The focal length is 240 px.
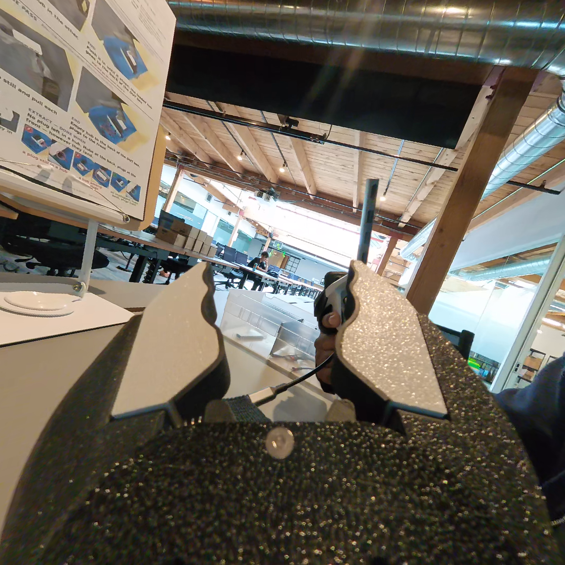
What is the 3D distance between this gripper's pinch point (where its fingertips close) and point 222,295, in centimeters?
83.5

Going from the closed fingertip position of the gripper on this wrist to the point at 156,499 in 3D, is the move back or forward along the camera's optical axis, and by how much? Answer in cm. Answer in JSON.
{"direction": "back", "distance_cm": 10.1}

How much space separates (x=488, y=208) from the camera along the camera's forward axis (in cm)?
430.6

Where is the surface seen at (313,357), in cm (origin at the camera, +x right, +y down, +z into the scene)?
(6.0, 14.7, 46.5)

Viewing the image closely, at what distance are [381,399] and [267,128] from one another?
460.9 cm

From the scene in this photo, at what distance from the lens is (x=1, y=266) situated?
6.996 ft

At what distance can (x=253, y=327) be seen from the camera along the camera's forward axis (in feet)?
1.661

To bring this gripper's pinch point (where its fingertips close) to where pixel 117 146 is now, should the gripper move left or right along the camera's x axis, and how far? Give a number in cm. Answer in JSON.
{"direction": "left", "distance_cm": 28.8}

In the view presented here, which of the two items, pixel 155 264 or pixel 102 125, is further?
pixel 155 264

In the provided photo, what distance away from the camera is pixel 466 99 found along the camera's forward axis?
6.120ft

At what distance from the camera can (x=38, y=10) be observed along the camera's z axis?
0.989ft

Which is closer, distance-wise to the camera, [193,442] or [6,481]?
[193,442]

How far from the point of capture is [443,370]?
6.8cm

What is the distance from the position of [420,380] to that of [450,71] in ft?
9.089

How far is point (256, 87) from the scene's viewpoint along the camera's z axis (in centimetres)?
238.3

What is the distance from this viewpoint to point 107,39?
0.378m

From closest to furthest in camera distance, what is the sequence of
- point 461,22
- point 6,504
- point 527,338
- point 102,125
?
point 6,504 → point 102,125 → point 461,22 → point 527,338

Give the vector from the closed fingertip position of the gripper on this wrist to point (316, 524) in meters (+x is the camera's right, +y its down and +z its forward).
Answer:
(0.006, 0.051, -0.104)

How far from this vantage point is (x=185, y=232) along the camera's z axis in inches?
108.43

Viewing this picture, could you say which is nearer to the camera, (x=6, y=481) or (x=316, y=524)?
(x=316, y=524)

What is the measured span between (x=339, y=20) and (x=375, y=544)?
8.089 ft

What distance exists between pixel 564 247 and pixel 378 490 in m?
3.668

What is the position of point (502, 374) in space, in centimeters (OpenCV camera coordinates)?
(230.1, 96.3, 248.3)

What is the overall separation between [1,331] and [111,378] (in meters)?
0.326

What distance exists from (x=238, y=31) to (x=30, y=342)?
2.731 m

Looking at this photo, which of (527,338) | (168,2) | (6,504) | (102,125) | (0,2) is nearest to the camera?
(6,504)

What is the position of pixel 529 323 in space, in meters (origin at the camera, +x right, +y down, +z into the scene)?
(2.529, 0.420, 2.427)
